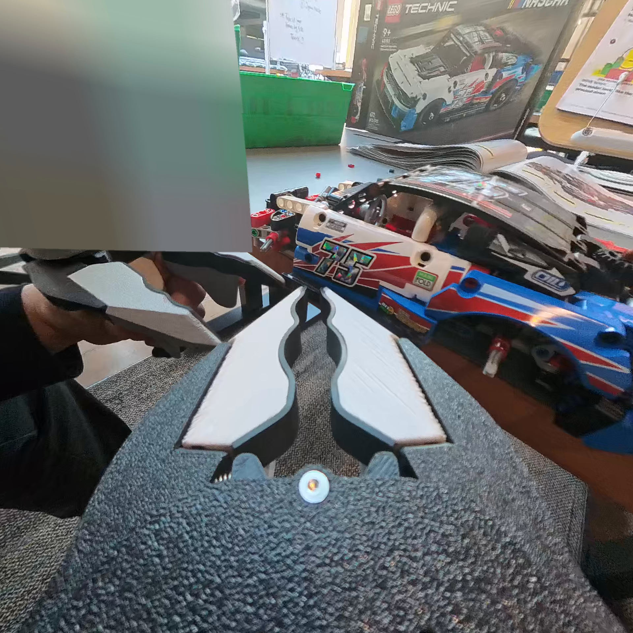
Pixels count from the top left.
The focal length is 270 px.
(1) What's the z-distance of the spot at pixel (x=464, y=53) from the camera in meters? Just the number.
Solution: 0.549
(2) Tell me the distance from the camera to the spot at pixel (x=602, y=334). Measure in meters. Just the number.
Solution: 0.096
(3) What's the distance from my viewpoint to the spot at pixel (x=631, y=41) in meters? Just the number.
Solution: 0.408
(4) Could you estimate how far the spot at pixel (x=193, y=432) is from the camera in meters? Just the number.
Solution: 0.065
(5) The spot at pixel (x=222, y=401) — depth in meters? Just the number.
Solution: 0.073
(6) Say whether the spot at pixel (x=15, y=435) sits closer to the lens than the spot at pixel (x=510, y=211) does.
Solution: no
